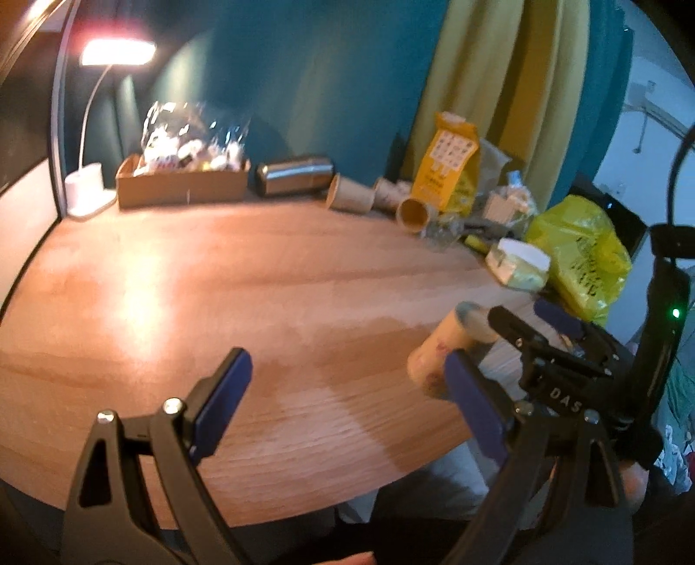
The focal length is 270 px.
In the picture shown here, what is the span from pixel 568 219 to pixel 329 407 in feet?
2.12

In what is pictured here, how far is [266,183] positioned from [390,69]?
0.40 metres

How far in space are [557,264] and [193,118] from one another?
2.544 ft

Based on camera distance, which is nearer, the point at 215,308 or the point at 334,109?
the point at 215,308

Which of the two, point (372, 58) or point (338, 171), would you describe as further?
point (338, 171)

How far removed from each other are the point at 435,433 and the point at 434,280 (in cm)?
25.3

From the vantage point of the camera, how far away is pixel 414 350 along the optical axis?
0.935ft

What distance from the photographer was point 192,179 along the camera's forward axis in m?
0.38

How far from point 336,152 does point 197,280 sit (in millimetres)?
462

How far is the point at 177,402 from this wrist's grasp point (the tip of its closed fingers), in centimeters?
8.3

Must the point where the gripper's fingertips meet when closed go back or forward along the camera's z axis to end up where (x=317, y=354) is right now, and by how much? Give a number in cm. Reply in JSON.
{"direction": "forward", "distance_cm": 12.1}

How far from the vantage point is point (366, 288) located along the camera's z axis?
1.153 ft

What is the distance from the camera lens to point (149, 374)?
17.7cm

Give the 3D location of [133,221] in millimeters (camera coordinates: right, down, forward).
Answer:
(-347, -101, 326)

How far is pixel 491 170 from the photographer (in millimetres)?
567

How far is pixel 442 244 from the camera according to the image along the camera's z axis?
1.612 ft

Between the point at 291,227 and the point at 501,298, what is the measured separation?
384 millimetres

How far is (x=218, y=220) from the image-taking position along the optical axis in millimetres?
388

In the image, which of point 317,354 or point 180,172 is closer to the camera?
point 317,354

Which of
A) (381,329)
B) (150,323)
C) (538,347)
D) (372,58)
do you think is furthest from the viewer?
(372,58)

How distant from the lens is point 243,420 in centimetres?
18.0

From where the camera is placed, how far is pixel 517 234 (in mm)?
553

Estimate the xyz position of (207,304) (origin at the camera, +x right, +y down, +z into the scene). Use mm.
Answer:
(-147, 22, 258)

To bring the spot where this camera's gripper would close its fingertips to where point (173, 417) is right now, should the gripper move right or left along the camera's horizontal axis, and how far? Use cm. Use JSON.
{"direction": "left", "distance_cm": 5.3}

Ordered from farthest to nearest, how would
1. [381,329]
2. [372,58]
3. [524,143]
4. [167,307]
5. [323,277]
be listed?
1. [524,143]
2. [372,58]
3. [323,277]
4. [381,329]
5. [167,307]

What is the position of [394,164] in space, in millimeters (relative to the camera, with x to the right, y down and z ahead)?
(136, -328, 684)

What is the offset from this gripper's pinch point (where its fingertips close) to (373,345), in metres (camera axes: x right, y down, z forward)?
(0.030, 0.032, 0.148)
